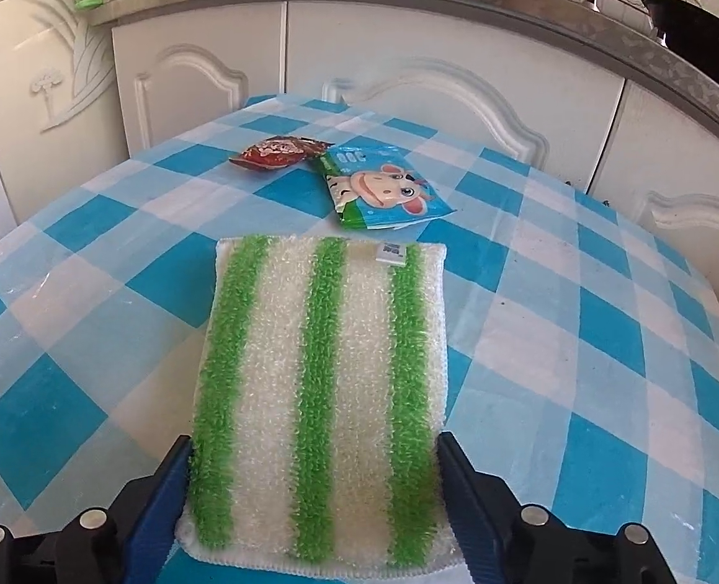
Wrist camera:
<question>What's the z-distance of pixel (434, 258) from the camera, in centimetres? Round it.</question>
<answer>15 cm</answer>
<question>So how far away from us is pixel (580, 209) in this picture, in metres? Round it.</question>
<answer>0.34 m</answer>
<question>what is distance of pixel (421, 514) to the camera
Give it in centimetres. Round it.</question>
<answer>9 cm</answer>
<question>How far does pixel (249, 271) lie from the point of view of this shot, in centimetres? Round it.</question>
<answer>14 cm</answer>
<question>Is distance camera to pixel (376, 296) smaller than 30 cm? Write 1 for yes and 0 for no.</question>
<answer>1</answer>
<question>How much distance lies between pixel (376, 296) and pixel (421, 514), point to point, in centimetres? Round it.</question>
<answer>8 cm</answer>
